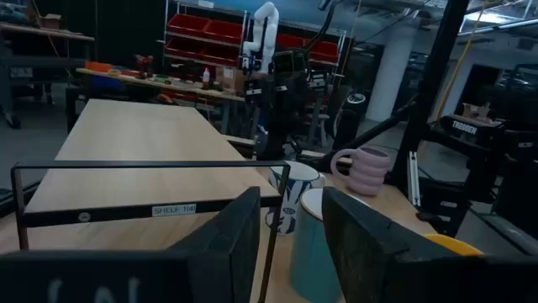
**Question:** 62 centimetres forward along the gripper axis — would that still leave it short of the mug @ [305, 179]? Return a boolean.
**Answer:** False

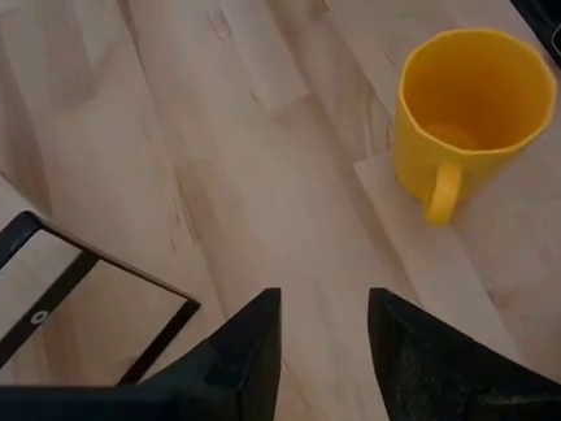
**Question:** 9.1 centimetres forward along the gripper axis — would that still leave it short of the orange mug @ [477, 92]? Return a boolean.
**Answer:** True

